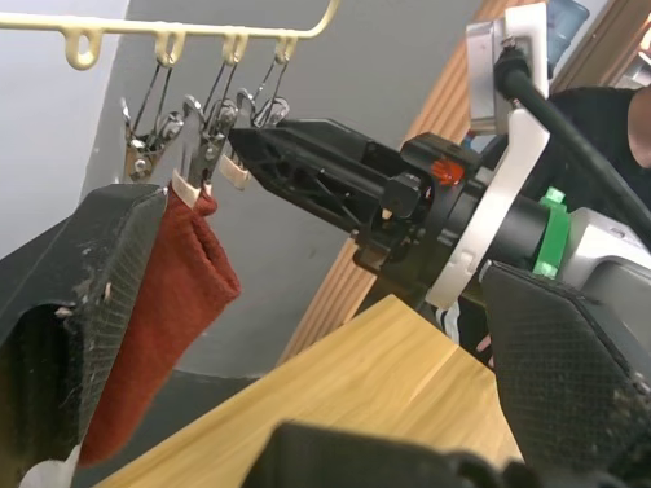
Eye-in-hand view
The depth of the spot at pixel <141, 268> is 8.4 cm.
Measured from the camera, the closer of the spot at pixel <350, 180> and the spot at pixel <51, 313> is the spot at pixel <51, 313>.
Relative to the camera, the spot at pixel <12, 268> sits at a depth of 6.5 cm.
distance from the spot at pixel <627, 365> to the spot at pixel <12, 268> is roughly 8.3 cm
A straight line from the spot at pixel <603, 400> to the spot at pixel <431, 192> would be 10.7 cm long.
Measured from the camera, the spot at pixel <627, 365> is 7.0 cm away.
